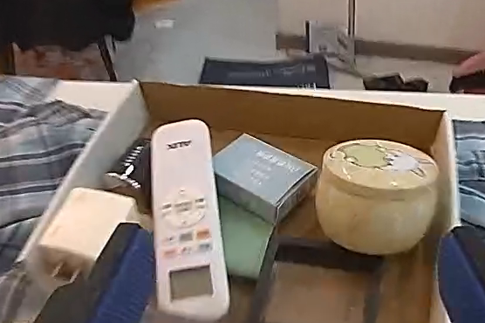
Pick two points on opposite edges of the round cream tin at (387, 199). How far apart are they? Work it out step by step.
True span ≈ 7.2 cm
Edge pixels: (316, 182), (436, 212)
Span in the image = √((436 − 316)² + (212 − 182)²) = 124 px
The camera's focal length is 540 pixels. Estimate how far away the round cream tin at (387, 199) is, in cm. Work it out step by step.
Depth = focal length × true span ÷ span in the image = 540 × 7.2 ÷ 124 = 31.4 cm
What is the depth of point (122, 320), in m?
0.093
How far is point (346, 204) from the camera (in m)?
0.294
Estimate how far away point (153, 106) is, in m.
0.417
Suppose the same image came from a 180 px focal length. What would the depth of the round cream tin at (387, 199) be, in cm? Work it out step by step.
Depth = focal length × true span ÷ span in the image = 180 × 7.2 ÷ 124 = 10.5 cm
